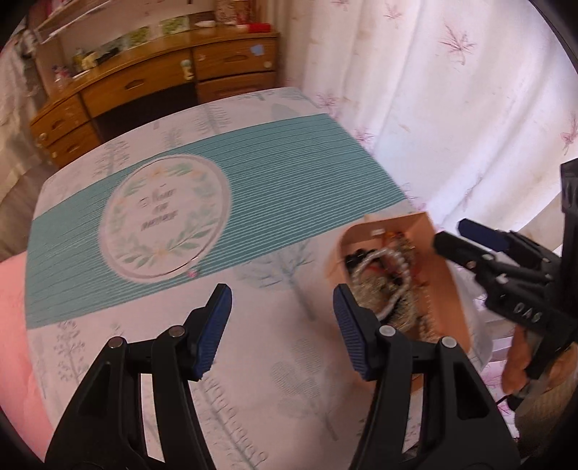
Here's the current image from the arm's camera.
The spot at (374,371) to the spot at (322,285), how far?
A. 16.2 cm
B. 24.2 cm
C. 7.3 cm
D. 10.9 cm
A.
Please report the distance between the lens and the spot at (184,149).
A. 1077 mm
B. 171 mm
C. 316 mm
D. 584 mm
C.
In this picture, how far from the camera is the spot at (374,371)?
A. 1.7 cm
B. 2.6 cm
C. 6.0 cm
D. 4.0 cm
C.
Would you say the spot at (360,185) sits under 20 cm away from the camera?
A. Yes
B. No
B.
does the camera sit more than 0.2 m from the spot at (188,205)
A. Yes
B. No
A.
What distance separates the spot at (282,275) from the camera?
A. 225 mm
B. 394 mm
A.
